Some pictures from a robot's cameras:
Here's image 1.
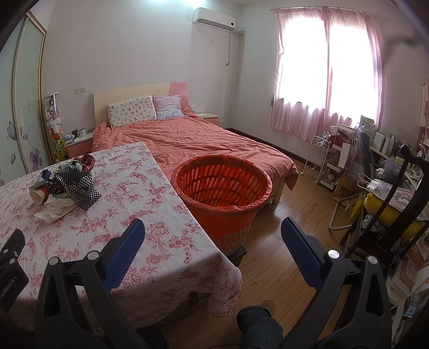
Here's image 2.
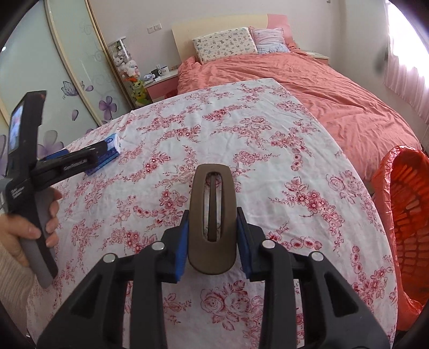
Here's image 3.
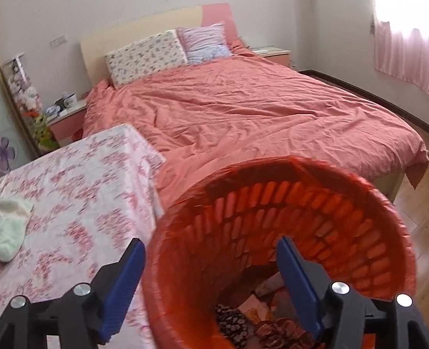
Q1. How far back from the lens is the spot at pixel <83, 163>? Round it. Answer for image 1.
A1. approx. 0.3 meters

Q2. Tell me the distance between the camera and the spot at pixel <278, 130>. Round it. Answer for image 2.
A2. approx. 0.2 meters

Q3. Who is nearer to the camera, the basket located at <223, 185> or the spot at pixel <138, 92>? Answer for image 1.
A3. the basket located at <223, 185>

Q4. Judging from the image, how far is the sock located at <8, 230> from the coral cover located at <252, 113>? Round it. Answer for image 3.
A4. approx. 1.0 meters

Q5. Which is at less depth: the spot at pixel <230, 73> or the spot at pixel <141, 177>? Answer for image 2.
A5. the spot at pixel <141, 177>

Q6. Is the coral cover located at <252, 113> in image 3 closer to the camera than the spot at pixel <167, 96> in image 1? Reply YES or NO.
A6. YES

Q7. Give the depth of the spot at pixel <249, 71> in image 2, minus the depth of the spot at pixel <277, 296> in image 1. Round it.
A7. 0.4 meters

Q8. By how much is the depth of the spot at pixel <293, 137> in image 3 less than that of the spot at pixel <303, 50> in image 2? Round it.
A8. 0.8 meters

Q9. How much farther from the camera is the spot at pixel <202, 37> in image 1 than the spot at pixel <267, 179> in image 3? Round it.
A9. 1.9 meters

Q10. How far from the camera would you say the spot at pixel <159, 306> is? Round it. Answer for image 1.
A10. approx. 0.2 meters

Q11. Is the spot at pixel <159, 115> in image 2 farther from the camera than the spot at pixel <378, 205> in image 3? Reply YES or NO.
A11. YES

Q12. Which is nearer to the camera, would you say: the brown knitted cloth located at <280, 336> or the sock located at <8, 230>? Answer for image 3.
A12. the sock

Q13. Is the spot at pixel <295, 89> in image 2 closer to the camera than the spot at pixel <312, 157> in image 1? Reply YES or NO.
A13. YES

